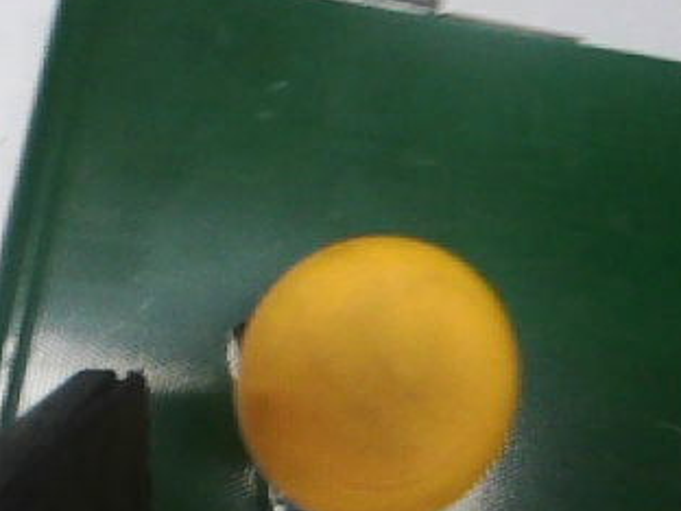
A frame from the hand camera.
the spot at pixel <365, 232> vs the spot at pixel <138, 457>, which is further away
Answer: The spot at pixel <365, 232>, it's more distant.
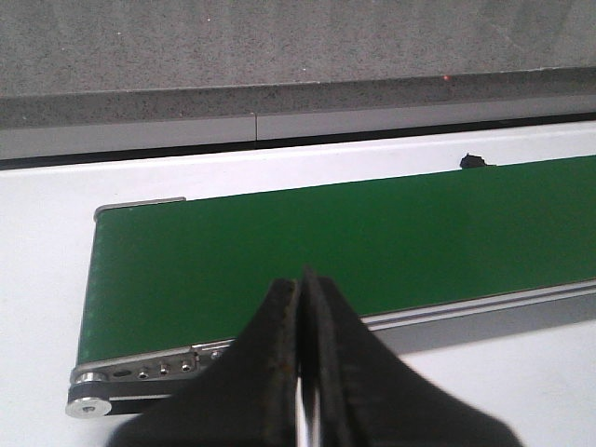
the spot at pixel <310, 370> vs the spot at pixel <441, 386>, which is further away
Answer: The spot at pixel <441, 386>, it's more distant.
